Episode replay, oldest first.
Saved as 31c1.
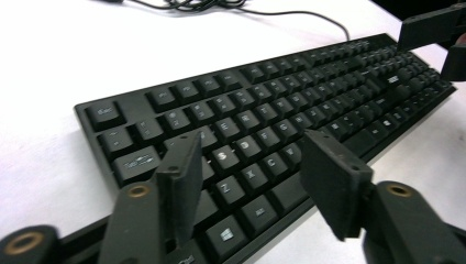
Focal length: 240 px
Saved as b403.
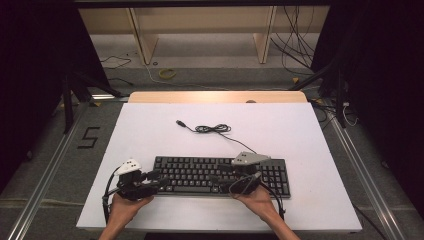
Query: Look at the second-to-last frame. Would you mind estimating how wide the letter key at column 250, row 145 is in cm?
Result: 1.6 centimeters
